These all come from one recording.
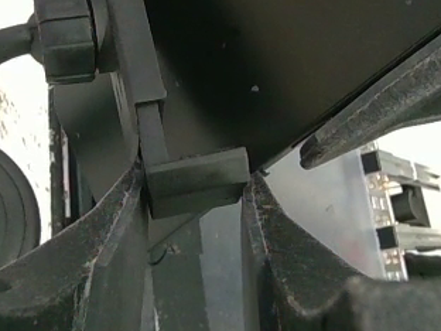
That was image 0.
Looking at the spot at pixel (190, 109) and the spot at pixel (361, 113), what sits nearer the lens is the spot at pixel (361, 113).
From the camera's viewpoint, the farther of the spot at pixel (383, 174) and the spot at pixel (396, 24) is the spot at pixel (383, 174).
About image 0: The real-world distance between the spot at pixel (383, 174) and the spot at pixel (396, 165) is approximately 5.7 cm.
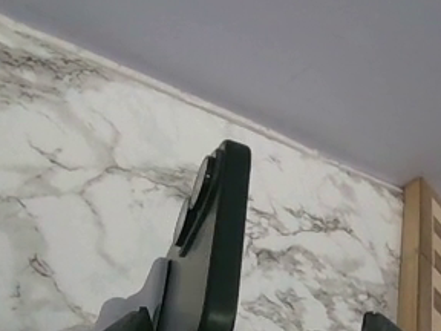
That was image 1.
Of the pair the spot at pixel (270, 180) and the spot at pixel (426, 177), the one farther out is the spot at pixel (426, 177).
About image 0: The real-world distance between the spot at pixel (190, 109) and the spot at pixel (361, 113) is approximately 5.2 cm.
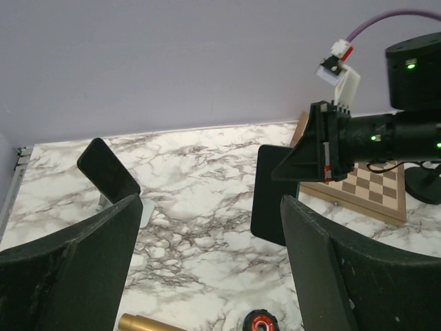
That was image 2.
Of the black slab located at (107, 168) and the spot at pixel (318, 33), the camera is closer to the black slab located at (107, 168).
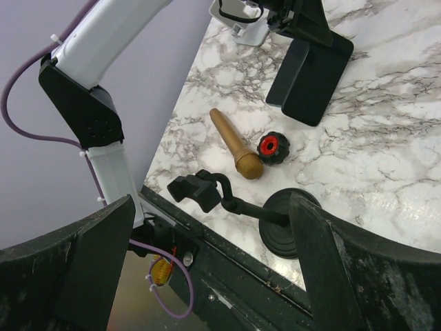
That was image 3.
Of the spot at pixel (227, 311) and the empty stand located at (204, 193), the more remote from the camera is the spot at pixel (227, 311).
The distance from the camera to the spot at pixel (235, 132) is 56.7 cm.
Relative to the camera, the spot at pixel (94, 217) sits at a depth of 11.1 cm.
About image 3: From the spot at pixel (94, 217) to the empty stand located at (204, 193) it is 15.8 cm.
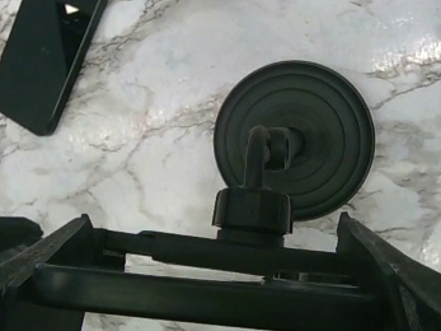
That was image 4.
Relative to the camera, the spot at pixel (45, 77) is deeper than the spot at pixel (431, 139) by 8.3 cm.
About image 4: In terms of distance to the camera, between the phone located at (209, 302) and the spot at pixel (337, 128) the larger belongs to the spot at pixel (337, 128).
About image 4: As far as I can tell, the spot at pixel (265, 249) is 15.3 cm from the camera.
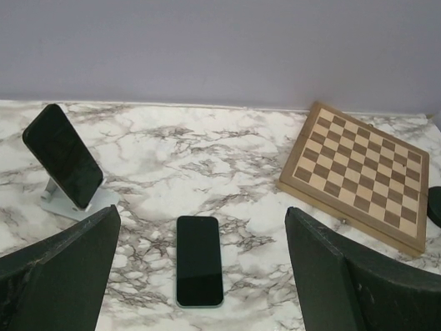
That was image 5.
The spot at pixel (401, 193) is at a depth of 65.9 cm.
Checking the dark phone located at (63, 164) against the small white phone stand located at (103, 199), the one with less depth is the dark phone.
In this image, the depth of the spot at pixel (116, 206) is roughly 53.6 cm.
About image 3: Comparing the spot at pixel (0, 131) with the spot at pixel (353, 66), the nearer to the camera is the spot at pixel (353, 66).
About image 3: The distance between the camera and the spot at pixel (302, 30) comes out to 39.8 cm.
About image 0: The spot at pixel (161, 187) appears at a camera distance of 12.6 cm.
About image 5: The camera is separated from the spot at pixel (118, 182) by 56.7 cm.
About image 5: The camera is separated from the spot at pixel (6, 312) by 6.9 cm.
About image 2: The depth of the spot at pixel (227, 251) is 53.0 cm.
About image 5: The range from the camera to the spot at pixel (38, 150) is 39.4 cm.
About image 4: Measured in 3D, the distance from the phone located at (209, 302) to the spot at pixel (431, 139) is 28.3 cm.
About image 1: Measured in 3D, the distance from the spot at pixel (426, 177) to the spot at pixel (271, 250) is 33.6 cm.
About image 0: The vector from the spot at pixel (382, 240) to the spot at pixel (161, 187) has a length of 72.0 cm.
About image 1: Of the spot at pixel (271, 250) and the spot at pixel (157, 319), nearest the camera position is the spot at pixel (157, 319).
